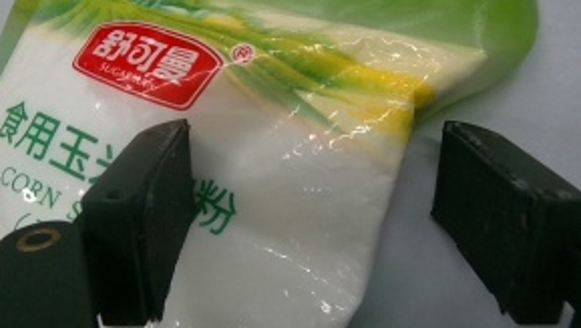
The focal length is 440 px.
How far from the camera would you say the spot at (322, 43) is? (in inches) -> 4.2 inches
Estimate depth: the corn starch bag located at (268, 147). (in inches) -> 3.9 inches
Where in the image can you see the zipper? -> not in view
